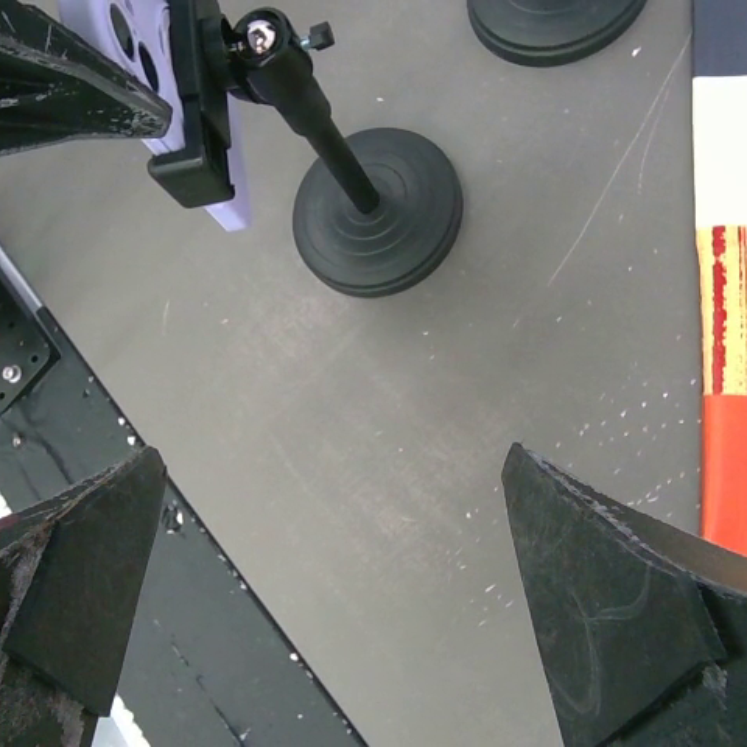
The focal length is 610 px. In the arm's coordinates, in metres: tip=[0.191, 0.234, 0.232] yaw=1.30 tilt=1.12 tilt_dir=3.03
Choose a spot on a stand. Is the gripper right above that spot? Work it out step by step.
Stand: pixel (531, 31)
Spot straight below the gripper: (457, 493)
Error right in the picture ≈ 0.060 m
Error up in the picture ≈ 0.277 m
Picture right, in the arm's axes = (cos(yaw), sin(yaw)) = (cos(1.30), sin(1.30)) = (0.267, 0.964)
Picture up, in the arm's axes = (-sin(yaw), cos(yaw)) = (-0.964, 0.267)
Move = error right · picture right + error up · picture up = 0.060 · (0.267, 0.964) + 0.277 · (-0.964, 0.267) = (-0.251, 0.132) m
Goal = tip + move = (0.191, 0.234) + (-0.251, 0.132) = (-0.060, 0.366) m
Length of the move = √((-0.251)² + 0.132²) = 0.284 m
Lined up (within 0.02 m)? 0.284 ≥ 0.02, so no
